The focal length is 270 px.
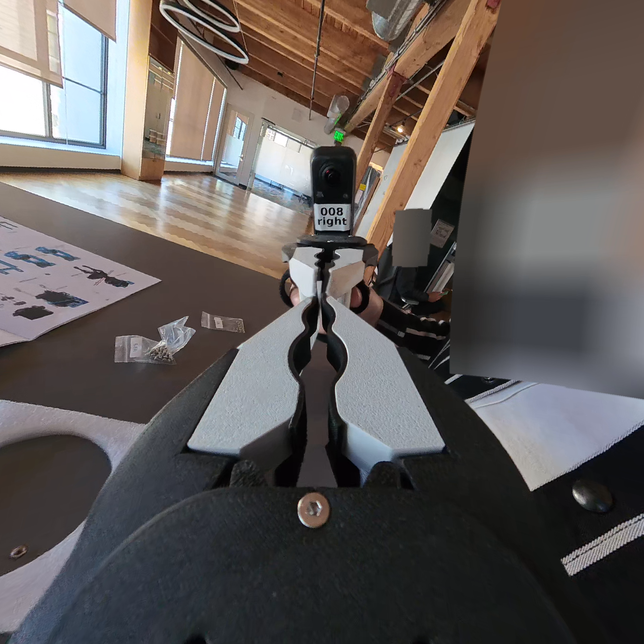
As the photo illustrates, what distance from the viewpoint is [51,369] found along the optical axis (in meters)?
0.253

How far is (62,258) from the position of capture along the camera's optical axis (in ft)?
1.336

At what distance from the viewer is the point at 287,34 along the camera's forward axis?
15.925 feet

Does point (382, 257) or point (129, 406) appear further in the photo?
point (382, 257)

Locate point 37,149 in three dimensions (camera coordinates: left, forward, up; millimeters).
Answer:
(3661, 3476, 2216)

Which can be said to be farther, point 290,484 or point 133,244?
point 133,244

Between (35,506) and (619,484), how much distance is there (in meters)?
0.346

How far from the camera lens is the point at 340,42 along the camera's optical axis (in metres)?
4.457

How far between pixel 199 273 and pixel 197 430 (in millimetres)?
526

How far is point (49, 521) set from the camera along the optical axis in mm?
170

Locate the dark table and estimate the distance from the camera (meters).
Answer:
(223,278), 0.560 meters

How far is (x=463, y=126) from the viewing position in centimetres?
434.7

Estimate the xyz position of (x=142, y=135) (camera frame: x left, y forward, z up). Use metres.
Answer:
(3.278, 4.931, 3.407)

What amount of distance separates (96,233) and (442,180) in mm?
5076

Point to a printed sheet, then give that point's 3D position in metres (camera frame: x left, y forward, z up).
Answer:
(52, 278), at (0.358, 0.359, 0.057)

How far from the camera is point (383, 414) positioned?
72 mm

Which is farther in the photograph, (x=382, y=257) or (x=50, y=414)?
(x=382, y=257)

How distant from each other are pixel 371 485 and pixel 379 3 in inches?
141.45

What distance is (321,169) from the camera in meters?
0.257
